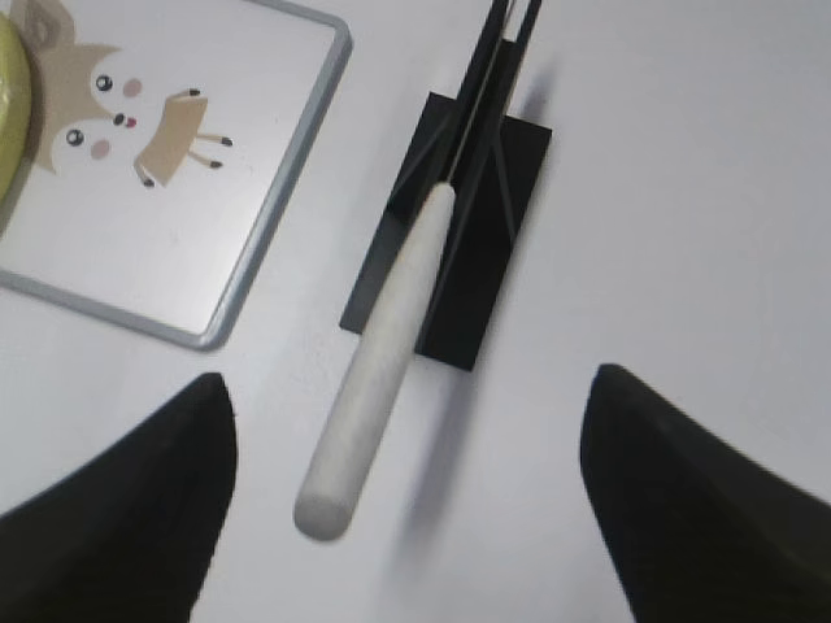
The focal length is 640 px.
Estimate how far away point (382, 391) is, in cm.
20.0
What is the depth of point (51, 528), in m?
0.070
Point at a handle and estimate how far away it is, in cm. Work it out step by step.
Position in the image: (383, 349)
Edges: (312, 539), (450, 185)
Apparent size = sqrt((450 - 312)**2 + (539 - 185)**2) = 380 px
Real size ~ 12.5 cm
Depth = focal length * real size / apparent size = 640 * 12.5 / 380 = 21.1 cm
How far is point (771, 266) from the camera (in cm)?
36.2
